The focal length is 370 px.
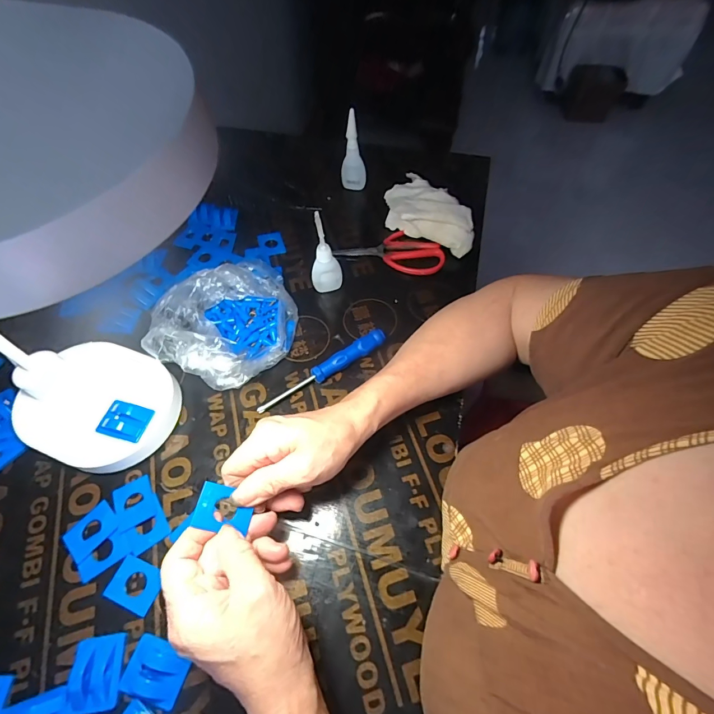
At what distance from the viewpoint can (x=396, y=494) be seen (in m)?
0.341

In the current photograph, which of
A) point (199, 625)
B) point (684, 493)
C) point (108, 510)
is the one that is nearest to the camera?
point (684, 493)

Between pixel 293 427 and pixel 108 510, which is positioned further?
pixel 108 510

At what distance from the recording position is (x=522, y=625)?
204mm

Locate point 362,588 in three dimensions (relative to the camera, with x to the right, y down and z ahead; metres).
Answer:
(0.005, 0.187, 0.303)

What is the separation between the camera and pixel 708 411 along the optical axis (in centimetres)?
19.1

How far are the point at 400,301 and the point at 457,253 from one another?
103 millimetres

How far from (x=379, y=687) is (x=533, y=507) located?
0.177 meters

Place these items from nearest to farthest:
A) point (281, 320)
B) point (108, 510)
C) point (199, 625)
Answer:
point (199, 625)
point (108, 510)
point (281, 320)

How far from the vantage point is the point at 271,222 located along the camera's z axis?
1.745ft

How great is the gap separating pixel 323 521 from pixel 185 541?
0.376 feet

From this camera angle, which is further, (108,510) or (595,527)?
(108,510)

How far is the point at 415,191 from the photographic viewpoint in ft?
1.664

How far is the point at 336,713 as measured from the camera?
0.859ft

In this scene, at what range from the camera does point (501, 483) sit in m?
0.267

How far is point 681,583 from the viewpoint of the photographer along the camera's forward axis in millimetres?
159

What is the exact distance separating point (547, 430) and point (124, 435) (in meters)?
0.358

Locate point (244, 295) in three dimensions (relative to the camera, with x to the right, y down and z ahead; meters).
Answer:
(-0.133, -0.073, 0.440)

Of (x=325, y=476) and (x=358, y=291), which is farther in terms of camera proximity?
(x=358, y=291)

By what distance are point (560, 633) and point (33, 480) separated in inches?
17.29

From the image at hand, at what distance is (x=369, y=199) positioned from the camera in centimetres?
56.7

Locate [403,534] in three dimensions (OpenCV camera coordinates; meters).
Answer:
(0.040, 0.153, 0.323)

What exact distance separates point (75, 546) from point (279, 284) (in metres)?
0.319
